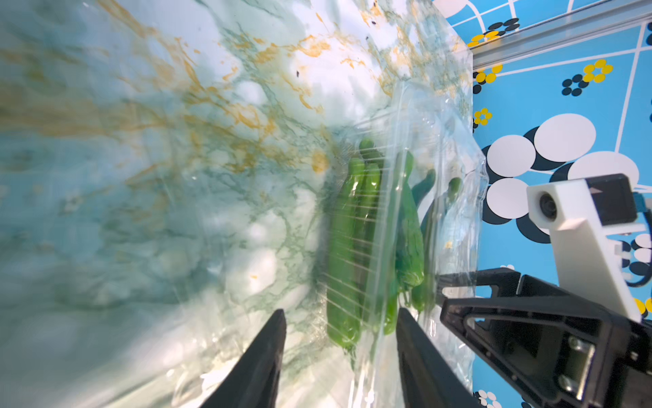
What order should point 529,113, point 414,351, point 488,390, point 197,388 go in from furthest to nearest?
point 488,390, point 529,113, point 197,388, point 414,351

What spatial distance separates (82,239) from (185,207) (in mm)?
29

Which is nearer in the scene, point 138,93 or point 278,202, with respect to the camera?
point 138,93

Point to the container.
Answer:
(444, 211)

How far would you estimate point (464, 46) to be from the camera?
1.260 ft

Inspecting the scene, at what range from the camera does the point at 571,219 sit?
6.03 inches

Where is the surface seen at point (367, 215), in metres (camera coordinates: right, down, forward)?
(0.021, 0.013, 0.145)

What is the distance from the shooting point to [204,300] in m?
0.10

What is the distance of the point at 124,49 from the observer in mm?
77

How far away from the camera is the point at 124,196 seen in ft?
0.26

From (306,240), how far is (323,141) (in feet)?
0.20

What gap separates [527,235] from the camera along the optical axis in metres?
0.46

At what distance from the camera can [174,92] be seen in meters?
0.09

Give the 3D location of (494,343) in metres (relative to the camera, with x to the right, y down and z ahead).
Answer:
(0.106, 0.094, 0.152)

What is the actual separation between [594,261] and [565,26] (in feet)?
1.41

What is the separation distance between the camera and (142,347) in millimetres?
83

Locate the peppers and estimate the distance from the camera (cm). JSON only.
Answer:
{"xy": [345, 247], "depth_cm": 14.6}

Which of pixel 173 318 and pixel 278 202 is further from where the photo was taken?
pixel 278 202

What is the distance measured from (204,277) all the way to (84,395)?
44 millimetres
